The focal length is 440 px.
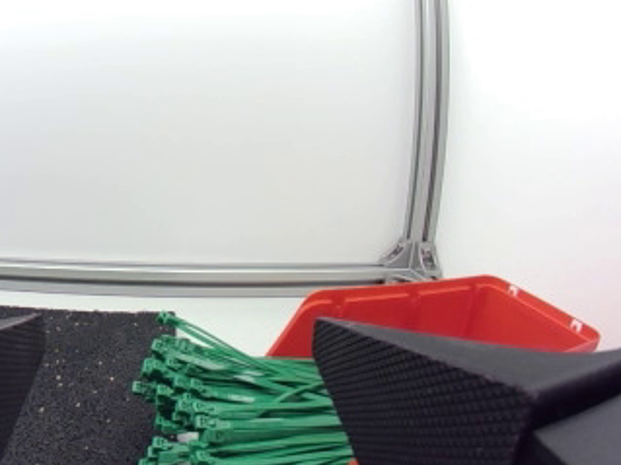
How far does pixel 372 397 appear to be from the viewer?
83 mm

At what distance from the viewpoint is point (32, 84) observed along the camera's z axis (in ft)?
1.635

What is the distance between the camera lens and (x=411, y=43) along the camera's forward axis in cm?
64.4

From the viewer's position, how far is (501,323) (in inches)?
14.63

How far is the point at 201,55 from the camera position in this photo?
0.563 metres

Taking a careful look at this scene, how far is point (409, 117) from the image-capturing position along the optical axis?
67.2 centimetres

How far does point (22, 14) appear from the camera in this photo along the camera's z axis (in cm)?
46.6

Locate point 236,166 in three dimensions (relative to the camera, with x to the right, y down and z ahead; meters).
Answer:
(-0.104, -0.094, 0.617)

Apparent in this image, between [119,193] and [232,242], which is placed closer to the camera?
[119,193]

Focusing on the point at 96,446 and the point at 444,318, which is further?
the point at 444,318

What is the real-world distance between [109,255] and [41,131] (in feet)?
0.683

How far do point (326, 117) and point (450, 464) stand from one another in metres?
0.610

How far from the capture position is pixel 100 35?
512 mm

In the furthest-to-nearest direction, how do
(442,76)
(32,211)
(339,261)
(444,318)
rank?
(339,261), (442,76), (32,211), (444,318)

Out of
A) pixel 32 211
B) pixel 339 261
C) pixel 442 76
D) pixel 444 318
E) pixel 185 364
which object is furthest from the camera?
pixel 339 261

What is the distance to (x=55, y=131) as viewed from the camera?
0.526 meters

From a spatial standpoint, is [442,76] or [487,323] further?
[442,76]

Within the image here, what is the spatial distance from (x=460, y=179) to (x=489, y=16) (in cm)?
23.3

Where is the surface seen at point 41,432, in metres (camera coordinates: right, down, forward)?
(-0.192, 0.158, 0.265)

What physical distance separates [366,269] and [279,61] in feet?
1.089

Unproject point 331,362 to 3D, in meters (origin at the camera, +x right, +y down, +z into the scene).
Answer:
(0.006, 0.030, 0.100)

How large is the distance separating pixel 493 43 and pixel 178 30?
43.1 centimetres

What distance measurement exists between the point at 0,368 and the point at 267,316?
0.504 meters
